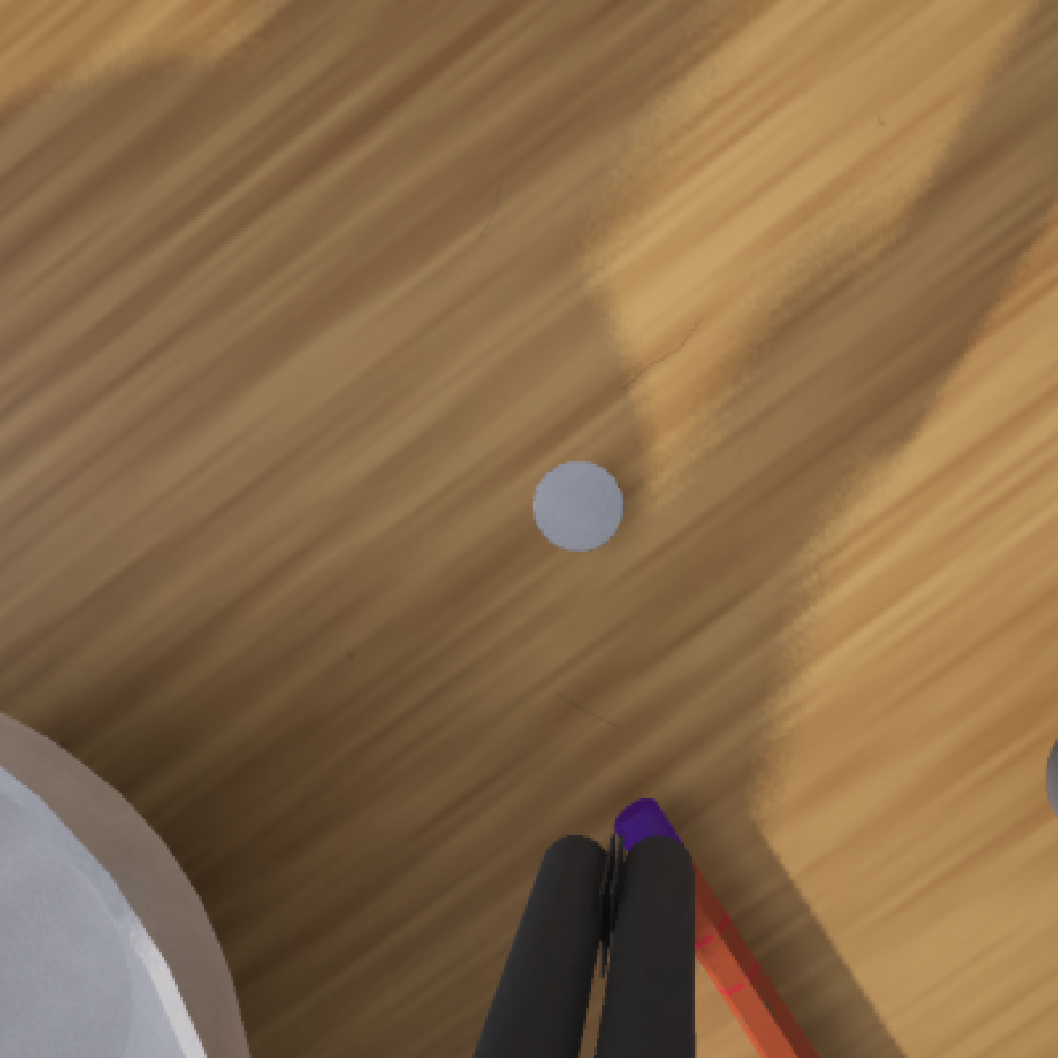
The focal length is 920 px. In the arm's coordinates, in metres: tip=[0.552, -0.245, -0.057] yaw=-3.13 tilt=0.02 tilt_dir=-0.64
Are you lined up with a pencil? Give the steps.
Pencil: at (746, 987)
Spot straight below the gripper: (637, 780)
Offset right in the picture ≈ 0.023 m
Offset up in the picture ≈ -0.038 m
Picture right, in the arm's axes = (cos(yaw), sin(yaw)) = (cos(-3.13), sin(-3.13)) = (-1.000, -0.012)
Picture up, in the arm's axes = (-sin(yaw), cos(yaw)) = (0.012, -1.000)
Move = offset right × picture right + offset up × picture up = 0.023 × (-1.000, -0.012) + (-0.038) × (0.012, -1.000) = (-0.023, 0.038) m
New position = tip + move = (0.552, -0.245) + (-0.023, 0.038) = (0.529, -0.207) m
Length of the move = √((-0.023)² + 0.038²) = 0.044 m
Lined up (within 0.02 m)? 0.044 ≥ 0.02, so no
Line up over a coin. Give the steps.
Coin: at (579, 505)
Spot straight below the gripper: (637, 780)
Offset right in the picture ≈ -0.012 m
Offset up in the picture ≈ 0.058 m
Picture right, in the arm's axes = (cos(yaw), sin(yaw)) = (cos(-3.13), sin(-3.13)) = (-1.000, -0.012)
Picture up, in the arm's axes = (-sin(yaw), cos(yaw)) = (0.012, -1.000)
Move = offset right × picture right + offset up × picture up = -0.012 × (-1.000, -0.012) + 0.058 × (0.012, -1.000) = (0.013, -0.058) m
New position = tip + move = (0.552, -0.245) + (0.013, -0.058) = (0.565, -0.303) m
Length of the move = √(0.013² + (-0.058)²) = 0.059 m
Lined up to begin with (within 0.02 m)? 0.059 ≥ 0.02, so no
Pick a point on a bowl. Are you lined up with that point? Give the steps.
Bowl: at (1, 929)
Spot straight below the gripper: (637, 780)
Offset right in the picture ≈ -0.136 m
Offset up in the picture ≈ -0.032 m
Picture right, in the arm's axes = (cos(yaw), sin(yaw)) = (cos(-3.13), sin(-3.13)) = (-1.000, -0.012)
Picture up, in the arm's axes = (-sin(yaw), cos(yaw)) = (0.012, -1.000)
Move = offset right × picture right + offset up × picture up = -0.136 × (-1.000, -0.012) + (-0.032) × (0.012, -1.000) = (0.136, 0.034) m
New position = tip + move = (0.552, -0.245) + (0.136, 0.034) = (0.688, -0.211) m
Length of the move = √(0.136² + 0.034²) = 0.140 m
Lined up (within 0.02 m)? 0.140 ≥ 0.02, so no
